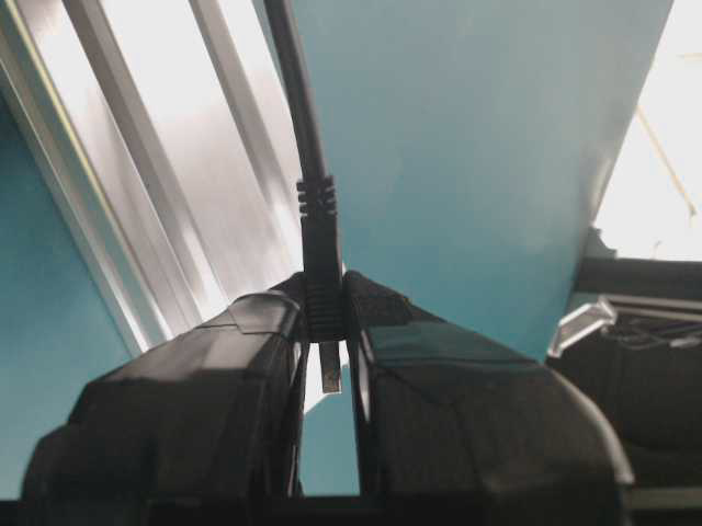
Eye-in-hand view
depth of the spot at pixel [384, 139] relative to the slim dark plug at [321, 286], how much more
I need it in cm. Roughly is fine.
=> About 10 cm.
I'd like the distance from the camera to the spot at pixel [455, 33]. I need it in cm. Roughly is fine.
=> About 28 cm.
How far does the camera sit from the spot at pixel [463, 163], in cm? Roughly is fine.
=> About 29 cm.
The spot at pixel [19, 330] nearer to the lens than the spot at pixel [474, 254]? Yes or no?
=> Yes.
